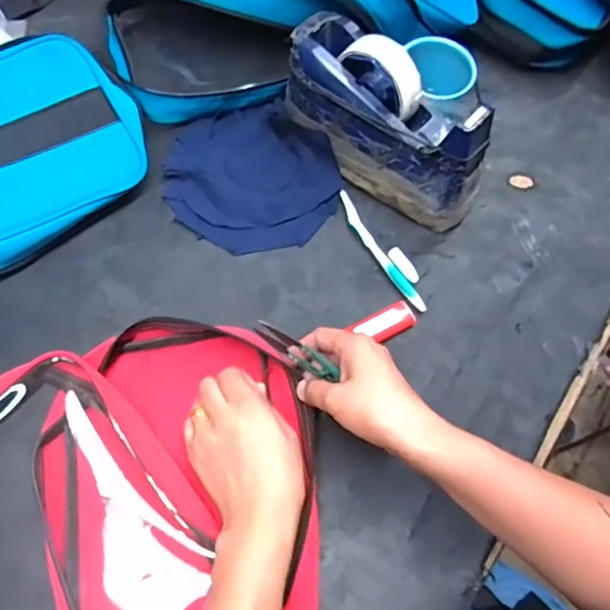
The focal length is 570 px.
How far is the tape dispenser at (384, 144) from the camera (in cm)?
52.8
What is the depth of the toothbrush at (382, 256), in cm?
52.4
